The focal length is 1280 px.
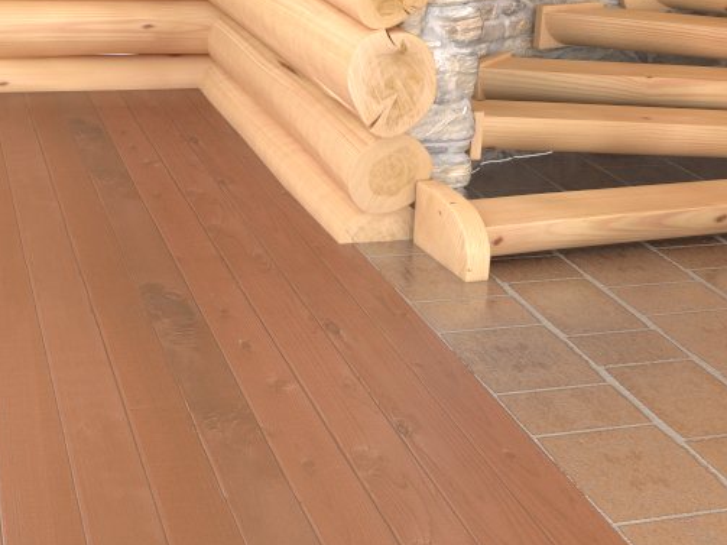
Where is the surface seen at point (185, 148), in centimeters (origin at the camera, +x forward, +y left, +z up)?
(675, 92, 64)

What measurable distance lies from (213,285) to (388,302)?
26.5 inches

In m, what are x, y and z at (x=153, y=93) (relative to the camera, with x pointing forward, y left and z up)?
(7.93, 1.27, 1.08)

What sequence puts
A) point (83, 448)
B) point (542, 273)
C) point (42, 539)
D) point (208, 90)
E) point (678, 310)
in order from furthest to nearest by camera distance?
point (208, 90) → point (542, 273) → point (678, 310) → point (83, 448) → point (42, 539)

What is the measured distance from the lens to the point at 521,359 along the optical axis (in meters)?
4.34

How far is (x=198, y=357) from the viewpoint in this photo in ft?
13.9

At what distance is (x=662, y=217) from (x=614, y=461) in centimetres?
194

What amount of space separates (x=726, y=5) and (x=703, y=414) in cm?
334

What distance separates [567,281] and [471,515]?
191 cm

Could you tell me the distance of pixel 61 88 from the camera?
25.8 ft

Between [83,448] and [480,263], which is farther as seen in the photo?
[480,263]

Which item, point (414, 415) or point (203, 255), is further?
point (203, 255)

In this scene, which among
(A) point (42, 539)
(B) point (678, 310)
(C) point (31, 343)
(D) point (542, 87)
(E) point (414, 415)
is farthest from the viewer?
(D) point (542, 87)

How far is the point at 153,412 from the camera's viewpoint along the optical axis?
3.85 m

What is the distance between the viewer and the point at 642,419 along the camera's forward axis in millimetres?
3939

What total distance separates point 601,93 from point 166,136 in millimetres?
2326

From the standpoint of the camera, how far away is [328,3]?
5727mm

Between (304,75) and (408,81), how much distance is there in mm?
1311

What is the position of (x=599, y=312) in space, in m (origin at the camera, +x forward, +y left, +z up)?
(4.78, -0.88, -0.15)

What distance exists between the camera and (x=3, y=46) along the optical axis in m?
7.71

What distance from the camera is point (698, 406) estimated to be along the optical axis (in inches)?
159

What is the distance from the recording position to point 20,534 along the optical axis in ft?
10.4

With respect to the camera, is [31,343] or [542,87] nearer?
[31,343]
